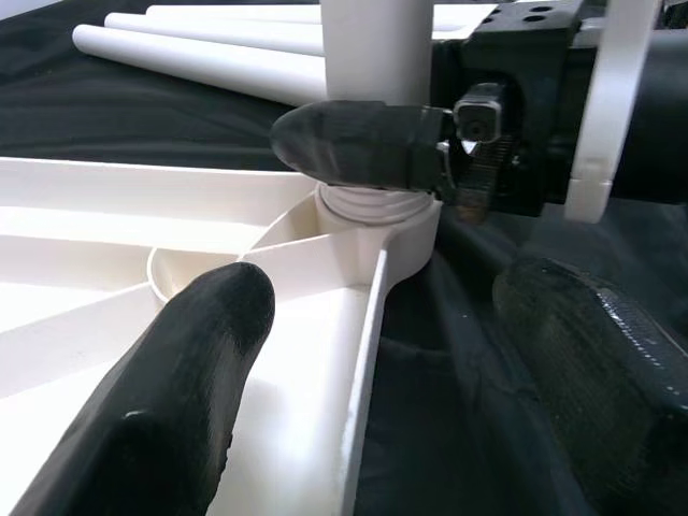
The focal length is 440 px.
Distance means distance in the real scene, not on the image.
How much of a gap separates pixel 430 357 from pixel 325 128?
0.085 meters

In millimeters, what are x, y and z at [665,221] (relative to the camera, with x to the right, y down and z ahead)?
(146, -16, 204)

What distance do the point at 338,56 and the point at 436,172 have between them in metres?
0.047

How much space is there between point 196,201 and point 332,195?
86 millimetres

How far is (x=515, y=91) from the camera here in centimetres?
11.7

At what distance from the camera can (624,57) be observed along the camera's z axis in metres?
0.097

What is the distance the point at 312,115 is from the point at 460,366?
0.320ft

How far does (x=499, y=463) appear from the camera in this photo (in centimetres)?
12.9

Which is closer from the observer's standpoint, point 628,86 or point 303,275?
point 628,86

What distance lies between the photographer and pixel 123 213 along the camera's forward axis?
23.0 centimetres

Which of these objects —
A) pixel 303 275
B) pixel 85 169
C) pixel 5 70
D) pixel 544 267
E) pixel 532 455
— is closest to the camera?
pixel 544 267

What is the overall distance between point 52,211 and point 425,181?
21.2cm

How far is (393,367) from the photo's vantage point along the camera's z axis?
0.502 feet

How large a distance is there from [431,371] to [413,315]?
2.5cm

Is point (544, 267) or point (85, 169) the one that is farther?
point (85, 169)

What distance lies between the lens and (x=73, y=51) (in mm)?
410

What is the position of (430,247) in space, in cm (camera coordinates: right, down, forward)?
(3.3, -0.4, 18.5)

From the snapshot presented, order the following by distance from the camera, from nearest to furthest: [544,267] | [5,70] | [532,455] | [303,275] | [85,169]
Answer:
1. [544,267]
2. [532,455]
3. [303,275]
4. [85,169]
5. [5,70]

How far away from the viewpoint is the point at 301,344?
0.533 feet

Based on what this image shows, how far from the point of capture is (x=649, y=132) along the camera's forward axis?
103mm

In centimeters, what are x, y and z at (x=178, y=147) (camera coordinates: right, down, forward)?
(-10.9, -6.9, 27.5)

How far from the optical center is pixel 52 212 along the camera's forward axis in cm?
23.6

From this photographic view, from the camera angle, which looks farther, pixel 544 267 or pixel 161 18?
pixel 161 18
